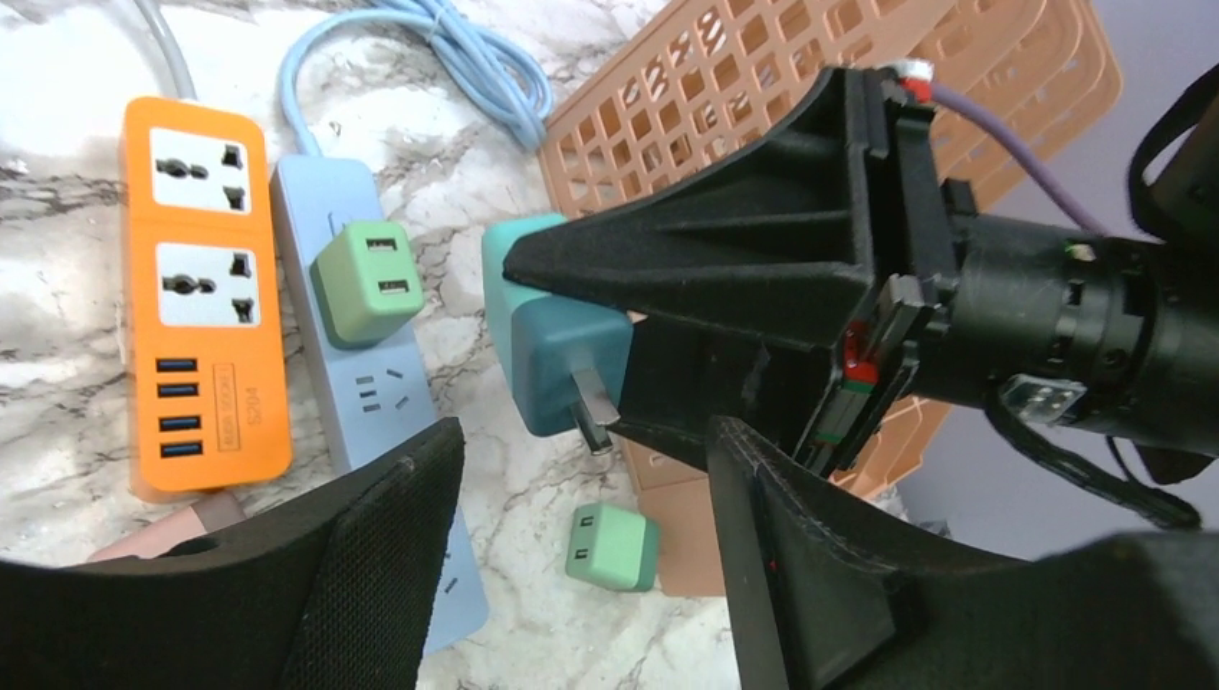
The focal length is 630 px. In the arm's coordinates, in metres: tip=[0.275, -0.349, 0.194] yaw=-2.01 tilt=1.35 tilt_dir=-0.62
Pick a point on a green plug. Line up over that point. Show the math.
Green plug: at (365, 273)
Going straight down, the gripper lands at: (332, 519)
Gap right in the picture ≈ -0.025 m (as if seen from straight overhead; perspective puts the point's pixel right of the landing spot)
Gap up in the picture ≈ 0.082 m
Picture right, in the arm's axes = (cos(yaw), sin(yaw)) = (cos(-2.01), sin(-2.01)) = (-0.425, -0.905)
Picture up, in the arm's axes = (-sin(yaw), cos(yaw)) = (0.905, -0.425)
Move = gap right * picture right + gap up * picture up = -0.025 * (-0.425, -0.905) + 0.082 * (0.905, -0.425) = (0.085, -0.012) m
Target = tip + move = (0.275, -0.349) + (0.085, -0.012) = (0.360, -0.361) m
Length of the move = sqrt(0.085^2 + (-0.012)^2) = 0.086 m
Lined up to begin with (within 0.02 m)? 0.086 >= 0.02, so no
